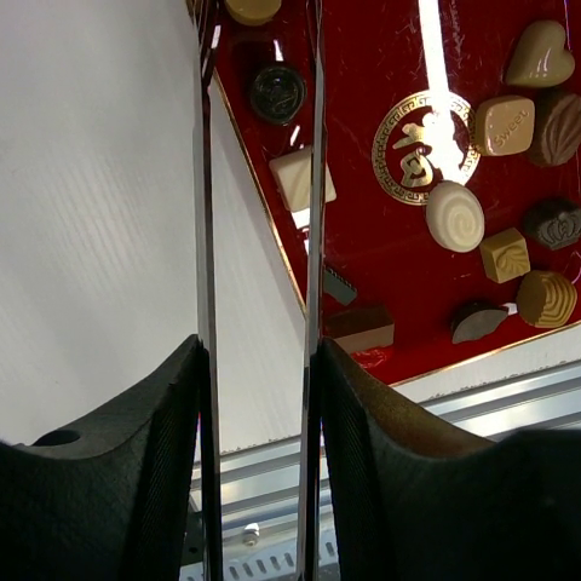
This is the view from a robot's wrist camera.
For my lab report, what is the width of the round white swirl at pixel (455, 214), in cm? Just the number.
2.8
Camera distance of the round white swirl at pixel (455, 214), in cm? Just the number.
23.5
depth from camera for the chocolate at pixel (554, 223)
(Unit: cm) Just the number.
23.8
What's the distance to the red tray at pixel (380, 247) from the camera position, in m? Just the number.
0.255
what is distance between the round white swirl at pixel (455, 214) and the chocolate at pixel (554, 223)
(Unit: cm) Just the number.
5.2
